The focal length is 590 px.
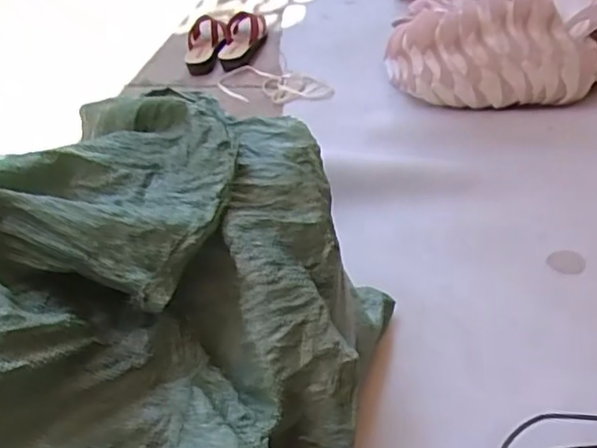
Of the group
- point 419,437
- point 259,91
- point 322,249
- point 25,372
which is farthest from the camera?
point 259,91

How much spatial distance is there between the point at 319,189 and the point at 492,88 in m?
0.673

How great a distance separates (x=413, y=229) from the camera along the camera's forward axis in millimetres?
929

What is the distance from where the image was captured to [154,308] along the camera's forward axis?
1.535ft

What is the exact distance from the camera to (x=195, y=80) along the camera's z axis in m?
1.430

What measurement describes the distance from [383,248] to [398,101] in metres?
0.444

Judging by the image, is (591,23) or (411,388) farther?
(591,23)

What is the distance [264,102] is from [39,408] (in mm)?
1010

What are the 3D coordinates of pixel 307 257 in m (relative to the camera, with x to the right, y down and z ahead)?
(0.009, 0.030, 0.536)

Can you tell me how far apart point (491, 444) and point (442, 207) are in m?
0.417

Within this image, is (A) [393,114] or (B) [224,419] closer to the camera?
(B) [224,419]

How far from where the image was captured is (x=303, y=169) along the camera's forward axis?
0.559m

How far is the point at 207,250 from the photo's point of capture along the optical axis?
0.552 meters

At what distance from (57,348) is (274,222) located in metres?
0.207

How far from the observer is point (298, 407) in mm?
493

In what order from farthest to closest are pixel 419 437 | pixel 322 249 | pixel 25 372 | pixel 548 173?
pixel 548 173
pixel 419 437
pixel 322 249
pixel 25 372

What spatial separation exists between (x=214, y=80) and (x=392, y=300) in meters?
0.842

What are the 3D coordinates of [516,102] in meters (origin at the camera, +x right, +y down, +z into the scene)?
(0.416, -0.232, 1.127)

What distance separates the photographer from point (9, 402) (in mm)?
353

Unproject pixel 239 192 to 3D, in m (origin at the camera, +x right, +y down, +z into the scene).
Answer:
(-0.054, -0.029, 0.536)

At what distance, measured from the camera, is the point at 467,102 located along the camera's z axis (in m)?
1.146

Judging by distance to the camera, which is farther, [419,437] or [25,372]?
[419,437]

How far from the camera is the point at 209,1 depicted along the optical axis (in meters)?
1.861
